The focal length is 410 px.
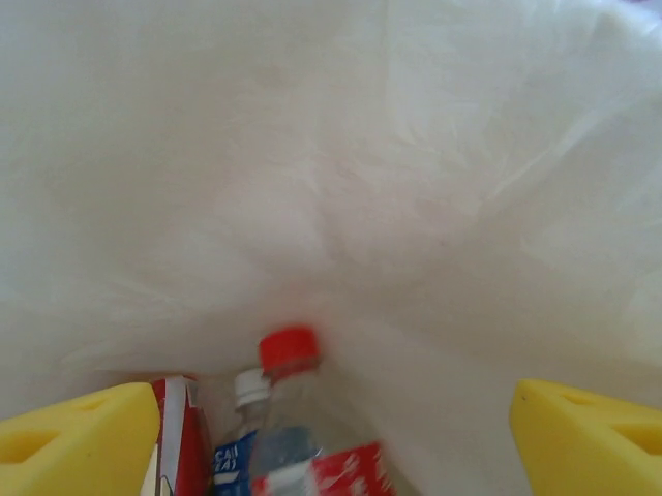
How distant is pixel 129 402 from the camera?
8.3 centimetres

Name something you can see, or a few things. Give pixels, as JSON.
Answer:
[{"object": "red-capped bottle", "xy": [289, 348]}, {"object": "white-capped bottle", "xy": [250, 386]}]

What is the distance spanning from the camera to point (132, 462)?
8.3cm

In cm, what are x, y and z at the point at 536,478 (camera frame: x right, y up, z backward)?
(4.4, -4.8, -8.4)

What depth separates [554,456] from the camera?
3.02 inches

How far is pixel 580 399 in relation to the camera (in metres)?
0.078

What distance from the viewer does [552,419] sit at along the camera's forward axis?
0.077m

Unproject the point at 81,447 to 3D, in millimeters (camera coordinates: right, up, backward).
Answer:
(-41, -33, -67)

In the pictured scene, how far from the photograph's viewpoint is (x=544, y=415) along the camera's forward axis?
3.13 inches

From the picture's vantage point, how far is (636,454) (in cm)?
6.1

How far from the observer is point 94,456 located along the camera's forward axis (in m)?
0.070
